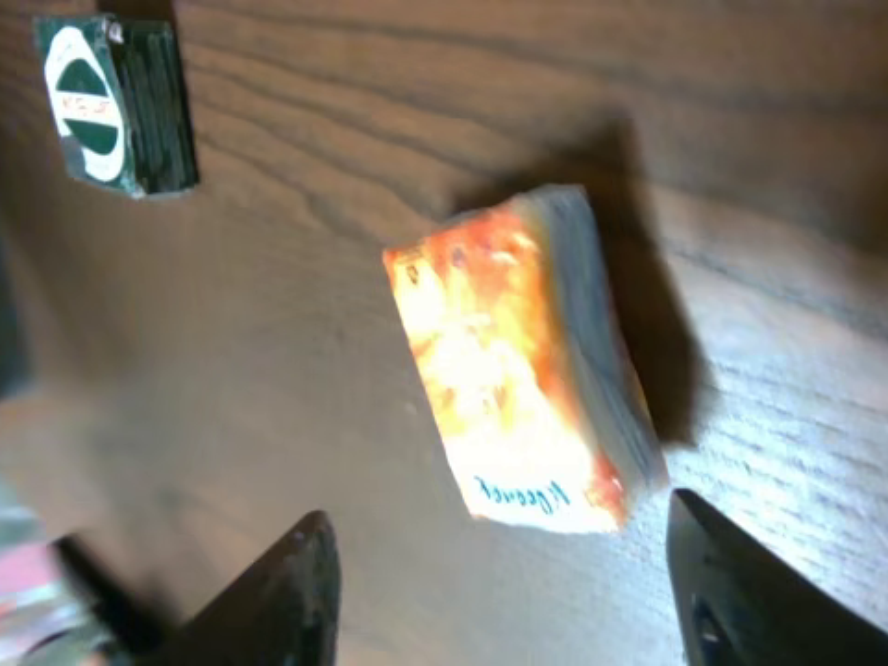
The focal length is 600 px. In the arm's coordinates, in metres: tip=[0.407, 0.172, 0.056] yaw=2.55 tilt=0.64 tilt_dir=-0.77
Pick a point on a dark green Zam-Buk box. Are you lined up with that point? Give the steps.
Dark green Zam-Buk box: pixel (110, 56)
Spot straight below the gripper: (593, 454)
Gap right in the picture ≈ -0.190 m
Gap up in the picture ≈ 0.088 m
Picture right, in the arm's axes = (cos(yaw), sin(yaw)) = (cos(2.55), sin(2.55)) = (-0.830, 0.558)
Picture up, in the arm's axes = (-sin(yaw), cos(yaw)) = (-0.558, -0.830)
Move = gap right × picture right + gap up × picture up = -0.190 × (-0.830, 0.558) + 0.088 × (-0.558, -0.830) = (0.109, -0.179) m
Goal = tip + move = (0.407, 0.172) + (0.109, -0.179) = (0.516, -0.007) m
Length of the move = √(0.109² + (-0.179)²) = 0.210 m
Lined up (within 0.02 m)? 0.210 ≥ 0.02, so no
